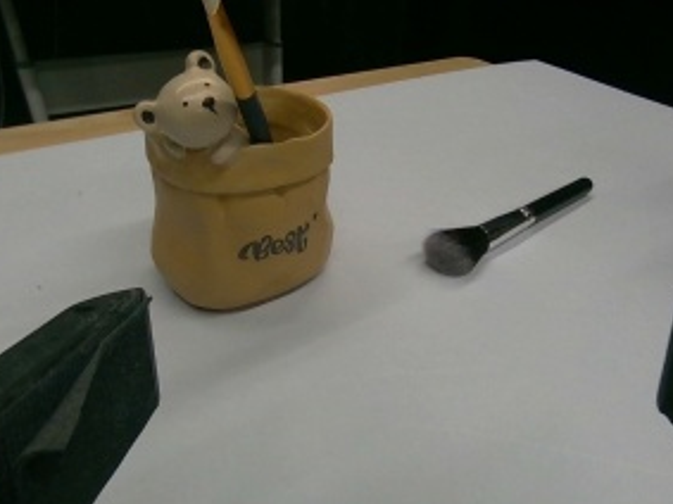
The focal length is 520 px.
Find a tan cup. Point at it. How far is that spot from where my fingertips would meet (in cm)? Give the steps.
Where the fingertips would meet: at (399, 317), depth ≈ 11.4 cm
Tan cup: at (243, 222), depth ≈ 20.8 cm
Ahead = object depth − fingertip depth = 20.8 − 11.4 = 9.4 cm
Right of the fingertips ≈ -5.4 cm
Down from the fingertips ≈ -3.2 cm
Straight-line distance = √(ahead² + right² + down²) = √(9.4² + (-5.4)² + (-3.2)²) = 11.3 cm
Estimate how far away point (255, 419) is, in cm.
19.0
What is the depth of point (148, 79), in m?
1.58
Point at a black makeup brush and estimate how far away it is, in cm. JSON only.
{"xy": [457, 246], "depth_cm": 26.0}
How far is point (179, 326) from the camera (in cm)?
22.5
